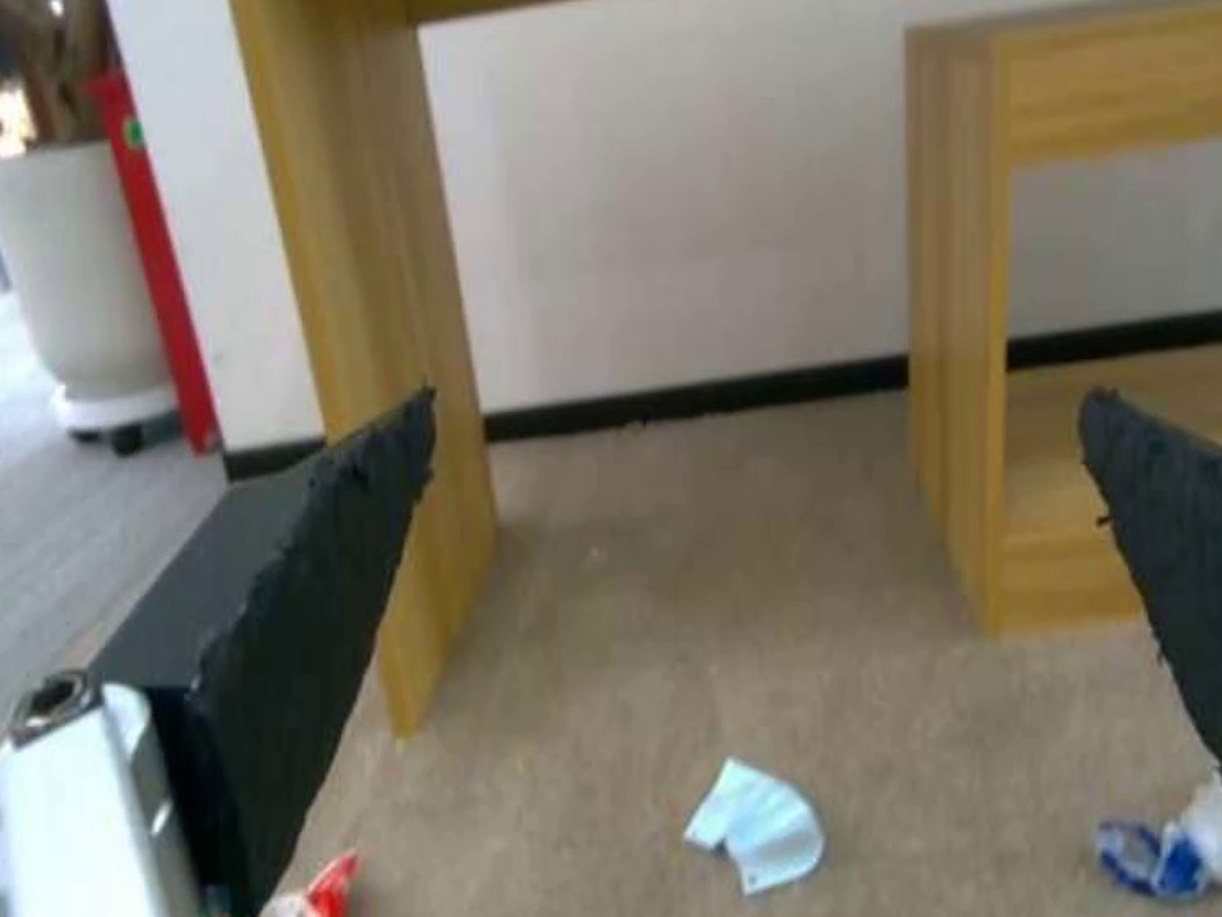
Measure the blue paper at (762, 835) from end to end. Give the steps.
True size ≈ 11.1 cm
Endpoints: (704, 799), (814, 867)
Size in the image = √((814 - 704)² + (867 - 799)²) = 129 px
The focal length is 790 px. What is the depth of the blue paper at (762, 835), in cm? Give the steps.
Depth = focal length · true size / size in the image = 790 · 11.1 / 129 = 68.0 cm
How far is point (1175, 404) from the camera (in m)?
1.03
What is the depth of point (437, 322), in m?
1.03
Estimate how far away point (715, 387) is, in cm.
142.1
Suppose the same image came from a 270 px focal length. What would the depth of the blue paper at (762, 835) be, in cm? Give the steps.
Depth = focal length · true size / size in the image = 270 · 11.1 / 129 = 23.2 cm
